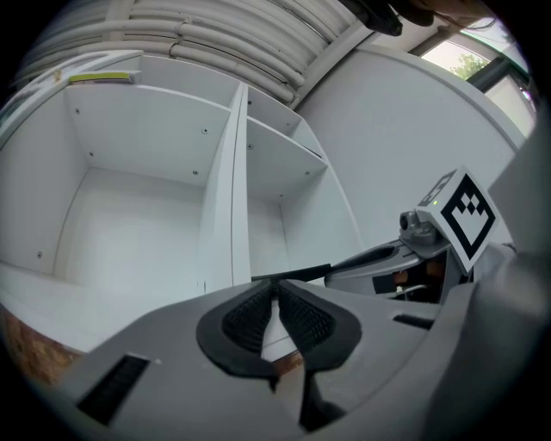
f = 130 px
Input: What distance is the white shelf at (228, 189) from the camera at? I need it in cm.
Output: Roughly 12.1 cm from the viewpoint.
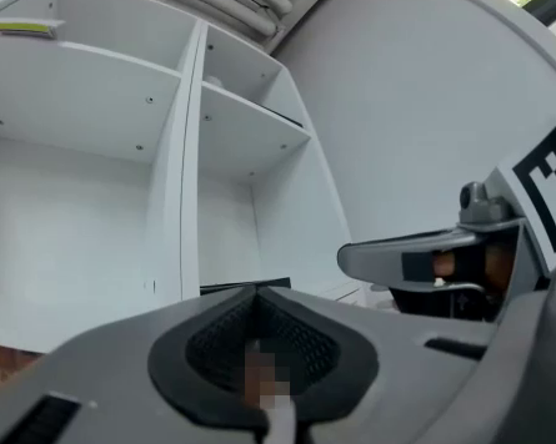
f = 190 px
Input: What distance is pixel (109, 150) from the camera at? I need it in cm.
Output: Roughly 27.8 cm from the viewpoint.
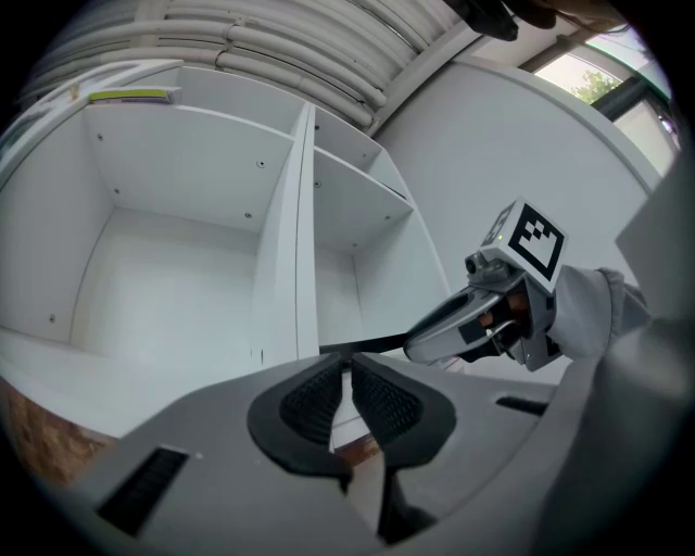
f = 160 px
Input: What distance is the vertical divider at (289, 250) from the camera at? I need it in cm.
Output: Roughly 12.1 cm from the viewpoint.
